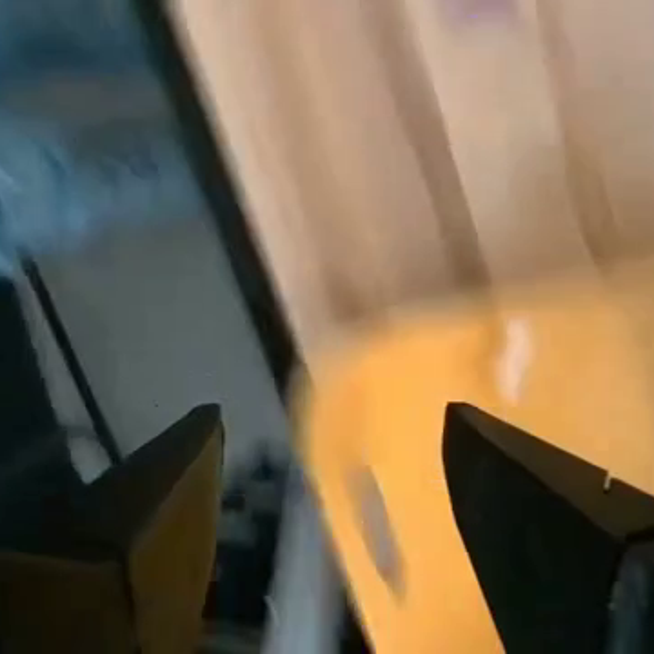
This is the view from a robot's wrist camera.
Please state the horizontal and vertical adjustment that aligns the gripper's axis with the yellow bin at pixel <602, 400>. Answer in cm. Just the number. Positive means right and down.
9.8, 3.9
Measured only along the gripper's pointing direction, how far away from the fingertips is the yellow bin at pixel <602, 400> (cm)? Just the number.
8.3
